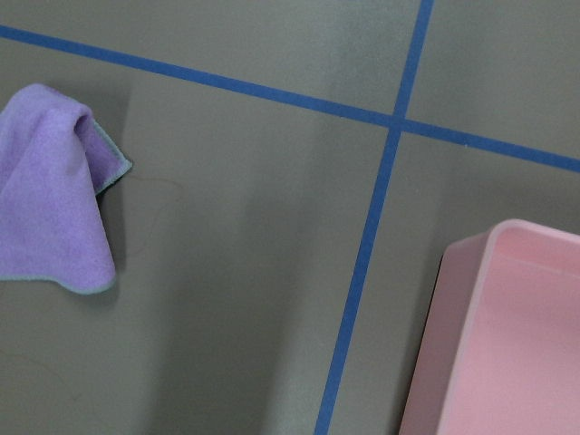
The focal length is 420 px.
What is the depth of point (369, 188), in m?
0.33
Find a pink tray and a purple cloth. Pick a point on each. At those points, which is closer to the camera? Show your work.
Pink tray: pixel (498, 367), depth ~ 31.1 cm
Purple cloth: pixel (59, 159), depth ~ 26.9 cm
Compare the depths: 26.9 < 31.1
Closer to the camera: purple cloth
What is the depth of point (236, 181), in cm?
33.5
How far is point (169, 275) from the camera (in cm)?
33.3
